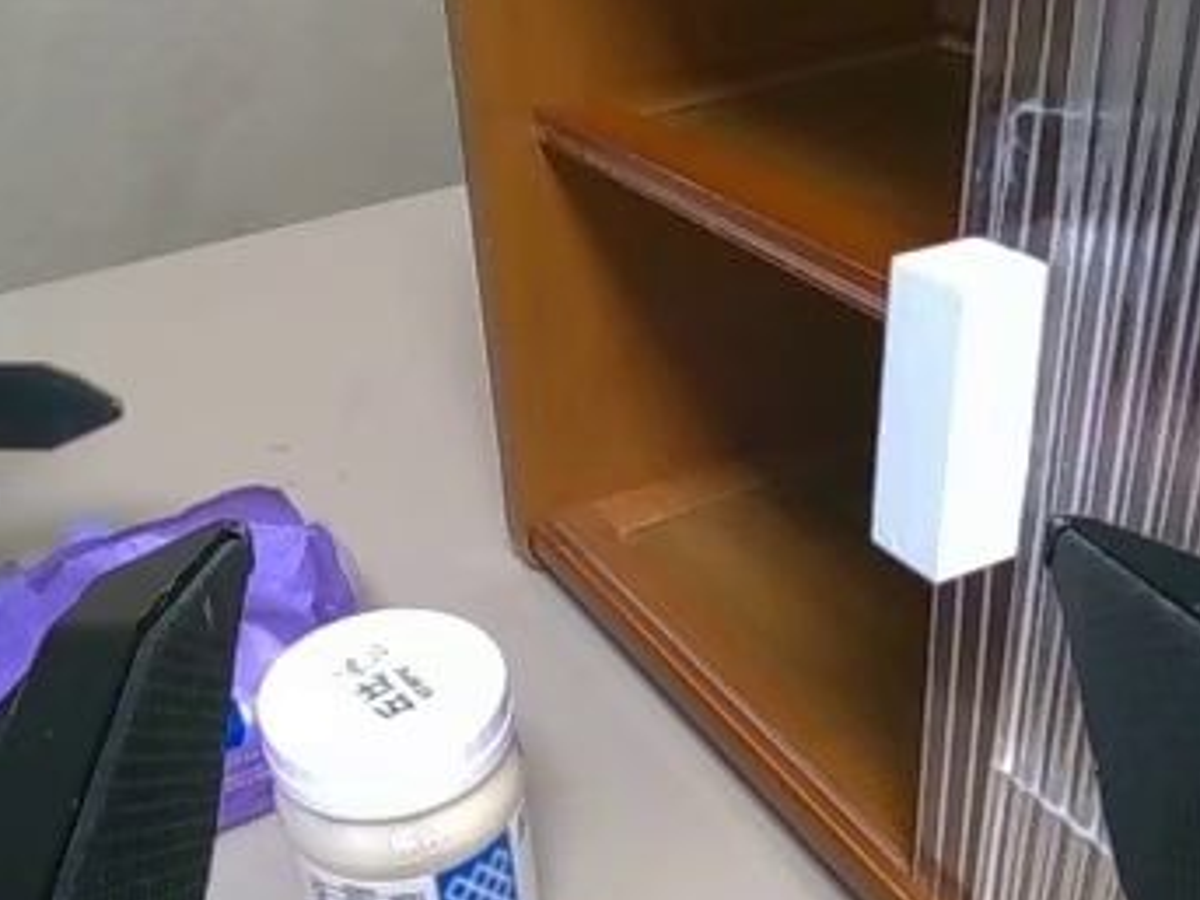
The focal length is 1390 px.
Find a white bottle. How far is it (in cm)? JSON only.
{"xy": [390, 726], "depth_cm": 26.2}
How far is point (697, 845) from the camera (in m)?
0.336
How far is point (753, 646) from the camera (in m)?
0.369
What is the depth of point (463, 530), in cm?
46.1
